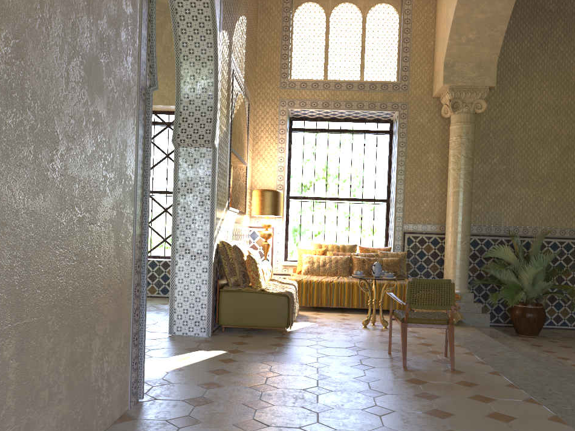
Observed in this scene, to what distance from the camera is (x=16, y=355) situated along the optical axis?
3.07 metres

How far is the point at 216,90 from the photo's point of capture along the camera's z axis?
884 cm

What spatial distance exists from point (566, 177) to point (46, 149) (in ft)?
43.0

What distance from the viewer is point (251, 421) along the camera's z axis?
4.76 metres

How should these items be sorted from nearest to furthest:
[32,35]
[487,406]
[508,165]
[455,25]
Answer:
1. [32,35]
2. [487,406]
3. [455,25]
4. [508,165]

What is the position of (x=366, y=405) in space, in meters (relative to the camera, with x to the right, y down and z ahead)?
(0.81, 1.94, 5.36)

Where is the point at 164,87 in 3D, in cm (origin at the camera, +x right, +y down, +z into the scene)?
(-316, -329, 1406)

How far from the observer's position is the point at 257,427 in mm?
4616

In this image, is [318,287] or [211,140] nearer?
[211,140]

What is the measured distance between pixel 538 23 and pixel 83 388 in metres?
13.8

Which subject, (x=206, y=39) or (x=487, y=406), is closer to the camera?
(x=487, y=406)

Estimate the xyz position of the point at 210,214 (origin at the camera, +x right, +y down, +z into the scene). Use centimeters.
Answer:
(-126, -2, 878)

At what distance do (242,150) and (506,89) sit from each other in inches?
271

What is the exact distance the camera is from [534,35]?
13.6 metres

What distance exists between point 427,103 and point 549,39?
11.1 ft

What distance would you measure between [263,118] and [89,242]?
10214 mm

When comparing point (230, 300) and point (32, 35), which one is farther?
point (230, 300)

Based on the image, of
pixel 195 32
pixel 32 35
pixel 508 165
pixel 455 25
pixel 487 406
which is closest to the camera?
pixel 32 35

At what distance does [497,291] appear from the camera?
43.9 feet

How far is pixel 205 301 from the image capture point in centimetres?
874

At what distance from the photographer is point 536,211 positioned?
44.0 feet

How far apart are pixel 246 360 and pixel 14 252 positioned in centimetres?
455

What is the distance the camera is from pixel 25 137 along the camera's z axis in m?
3.17
